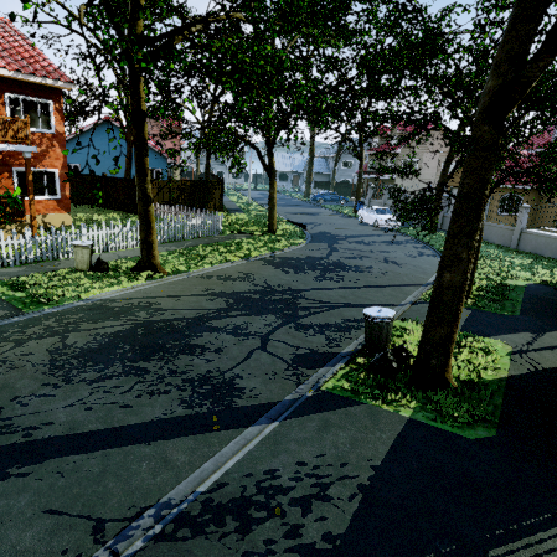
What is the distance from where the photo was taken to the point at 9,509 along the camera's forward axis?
14.0 feet

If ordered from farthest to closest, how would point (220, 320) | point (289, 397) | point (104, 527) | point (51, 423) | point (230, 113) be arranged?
point (230, 113)
point (220, 320)
point (289, 397)
point (51, 423)
point (104, 527)

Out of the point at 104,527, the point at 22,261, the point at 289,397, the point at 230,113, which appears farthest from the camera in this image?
the point at 22,261

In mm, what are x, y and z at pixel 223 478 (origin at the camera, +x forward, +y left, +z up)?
(4933, 686, -2495)

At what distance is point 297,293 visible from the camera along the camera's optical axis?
12525 mm

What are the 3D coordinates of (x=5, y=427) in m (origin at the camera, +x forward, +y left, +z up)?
(5.51, 3.86, -2.11)

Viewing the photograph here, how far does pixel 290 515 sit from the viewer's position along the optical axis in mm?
4401

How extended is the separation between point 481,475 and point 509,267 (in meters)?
16.2

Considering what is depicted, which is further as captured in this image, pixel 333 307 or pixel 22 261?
pixel 22 261

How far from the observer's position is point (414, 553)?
4015 mm

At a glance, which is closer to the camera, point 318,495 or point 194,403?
point 318,495

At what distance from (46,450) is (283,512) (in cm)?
320

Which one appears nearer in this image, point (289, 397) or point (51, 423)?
point (51, 423)

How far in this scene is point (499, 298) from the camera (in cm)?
1319

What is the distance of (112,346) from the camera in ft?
26.6

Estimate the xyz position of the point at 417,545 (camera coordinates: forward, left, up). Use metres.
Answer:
(4.11, -1.42, -2.74)

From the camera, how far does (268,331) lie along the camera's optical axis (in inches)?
372

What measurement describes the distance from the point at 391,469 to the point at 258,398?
2402 mm

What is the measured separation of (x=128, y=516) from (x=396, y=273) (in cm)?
1359

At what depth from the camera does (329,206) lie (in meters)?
43.6

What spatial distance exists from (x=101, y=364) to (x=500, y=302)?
1173 cm

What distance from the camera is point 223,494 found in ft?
15.4

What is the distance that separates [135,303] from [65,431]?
17.9 ft
